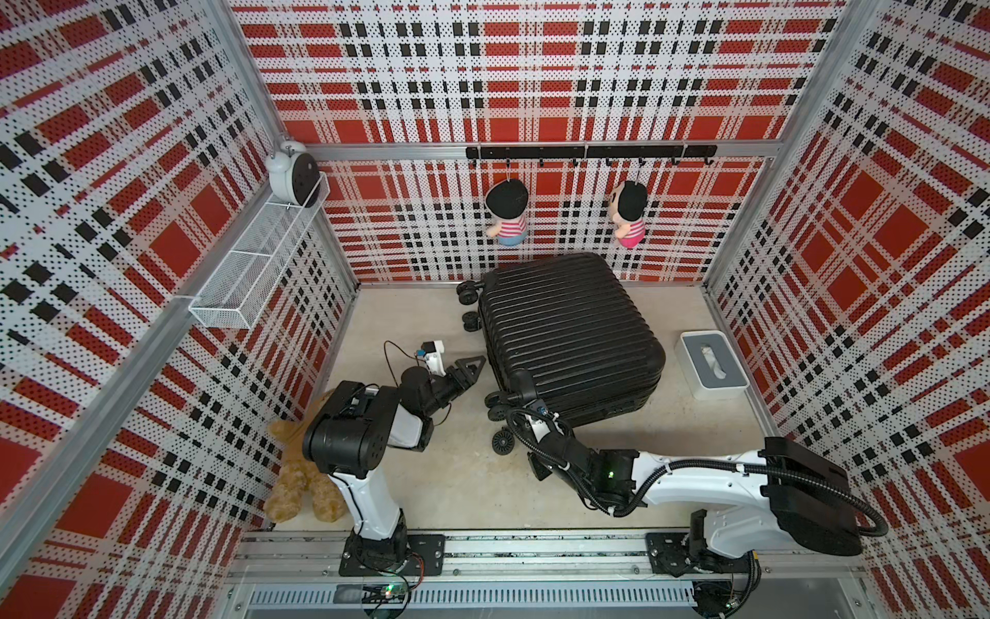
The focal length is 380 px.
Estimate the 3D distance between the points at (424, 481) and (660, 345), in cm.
60.9
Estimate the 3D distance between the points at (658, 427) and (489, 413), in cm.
44.3
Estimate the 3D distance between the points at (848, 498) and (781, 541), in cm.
16.7
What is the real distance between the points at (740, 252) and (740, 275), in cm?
6.8
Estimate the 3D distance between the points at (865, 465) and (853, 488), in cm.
6.4
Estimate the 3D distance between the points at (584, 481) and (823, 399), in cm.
61.8
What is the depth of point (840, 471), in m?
0.466
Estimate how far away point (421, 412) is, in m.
0.766
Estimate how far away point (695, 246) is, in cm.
118.6
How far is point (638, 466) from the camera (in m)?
0.567
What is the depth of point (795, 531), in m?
0.434
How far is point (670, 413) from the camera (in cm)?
94.8
